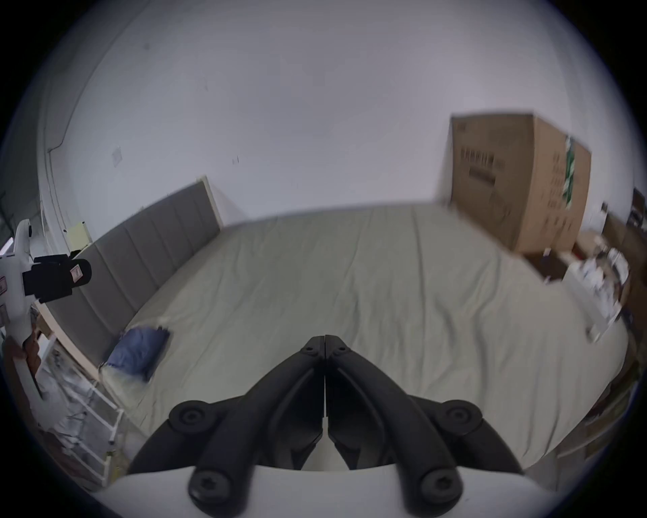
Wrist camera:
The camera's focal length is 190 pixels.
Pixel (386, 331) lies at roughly 37.5 cm from the camera.
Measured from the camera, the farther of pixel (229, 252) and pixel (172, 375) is pixel (229, 252).
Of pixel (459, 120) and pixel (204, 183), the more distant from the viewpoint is pixel (204, 183).
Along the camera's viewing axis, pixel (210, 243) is 100.7 cm out.
